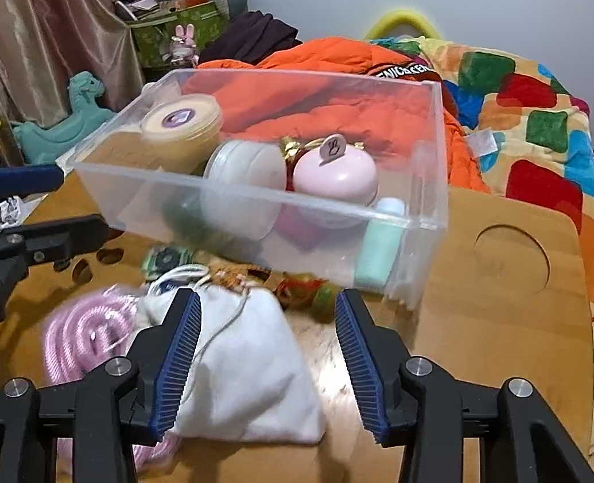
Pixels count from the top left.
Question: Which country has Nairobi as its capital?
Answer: Kenya

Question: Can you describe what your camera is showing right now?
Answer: My gripper is open over a white cloth pouch on a wooden table, with a clear plastic box of small items behind it and colorful fabric in the background.

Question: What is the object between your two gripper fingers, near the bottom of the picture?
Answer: It looks like a white cloth pouch with a drawstring.

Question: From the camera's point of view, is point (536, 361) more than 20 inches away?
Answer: nope

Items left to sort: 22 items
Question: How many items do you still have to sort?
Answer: 22 items

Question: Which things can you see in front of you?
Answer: I can see a clear plastic box with round containers in it, a white pouch, a pink coiled item, a teal animal figure, an orange puffy fabric item and a patchwork cloth on or around a wooden table.

